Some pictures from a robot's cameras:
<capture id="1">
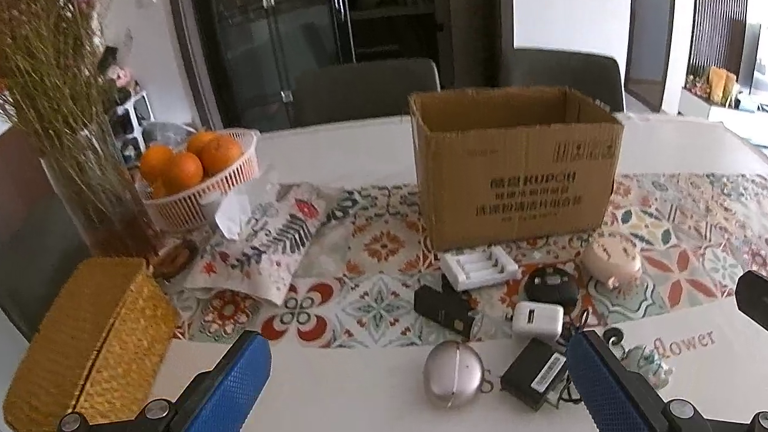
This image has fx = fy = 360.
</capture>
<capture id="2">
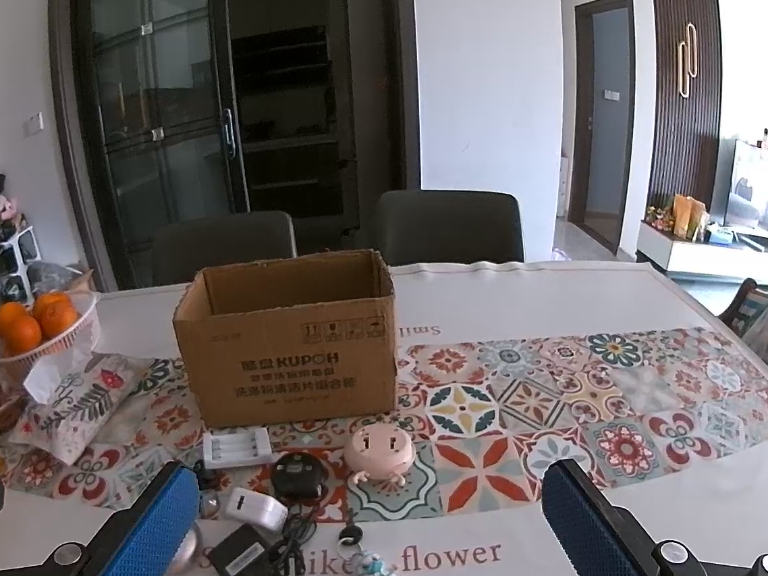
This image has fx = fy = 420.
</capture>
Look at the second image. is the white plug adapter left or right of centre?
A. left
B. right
A
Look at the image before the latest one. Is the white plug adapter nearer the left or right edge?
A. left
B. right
B
